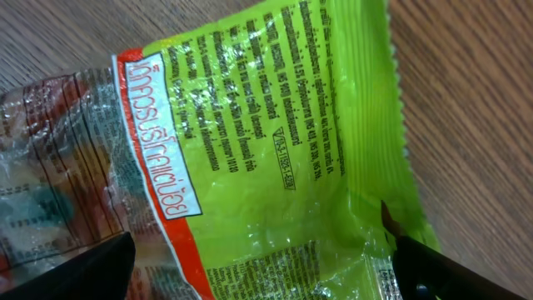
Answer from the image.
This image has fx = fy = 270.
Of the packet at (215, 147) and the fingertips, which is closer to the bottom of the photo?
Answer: The fingertips
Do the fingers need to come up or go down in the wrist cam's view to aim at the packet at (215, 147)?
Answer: Up
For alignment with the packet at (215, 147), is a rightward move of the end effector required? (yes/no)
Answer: No
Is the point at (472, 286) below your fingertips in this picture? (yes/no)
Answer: Yes
